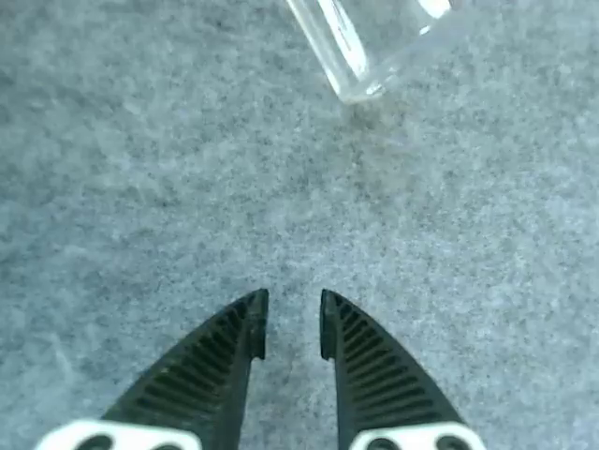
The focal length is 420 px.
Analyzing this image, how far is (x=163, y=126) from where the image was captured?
12.6cm

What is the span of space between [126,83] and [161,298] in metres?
0.06

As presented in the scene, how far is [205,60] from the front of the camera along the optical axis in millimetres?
129

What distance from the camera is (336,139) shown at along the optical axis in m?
0.14

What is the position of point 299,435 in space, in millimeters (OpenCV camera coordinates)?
(-3, 64, 129)

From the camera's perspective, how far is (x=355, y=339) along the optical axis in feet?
0.34

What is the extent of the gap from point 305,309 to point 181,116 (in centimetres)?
7.0

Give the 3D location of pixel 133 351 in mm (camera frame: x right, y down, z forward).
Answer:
(-51, 36, 121)

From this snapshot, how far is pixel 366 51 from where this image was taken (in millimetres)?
139

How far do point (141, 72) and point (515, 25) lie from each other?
128 mm

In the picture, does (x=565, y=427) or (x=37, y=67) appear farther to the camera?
(x=565, y=427)

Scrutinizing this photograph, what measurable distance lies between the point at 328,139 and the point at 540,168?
7.7 centimetres

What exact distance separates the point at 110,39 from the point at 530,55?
5.50 inches

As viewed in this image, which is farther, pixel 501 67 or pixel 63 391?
pixel 501 67

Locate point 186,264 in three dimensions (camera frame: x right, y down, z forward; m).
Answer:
(-0.037, 0.012, 0.125)

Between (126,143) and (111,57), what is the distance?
26 millimetres

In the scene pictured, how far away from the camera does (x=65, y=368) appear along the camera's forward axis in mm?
117

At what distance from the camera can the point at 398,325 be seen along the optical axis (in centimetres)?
13.6

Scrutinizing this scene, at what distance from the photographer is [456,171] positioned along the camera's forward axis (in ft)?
0.47

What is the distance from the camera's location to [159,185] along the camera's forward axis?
0.410 feet

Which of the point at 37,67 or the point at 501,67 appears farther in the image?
the point at 501,67
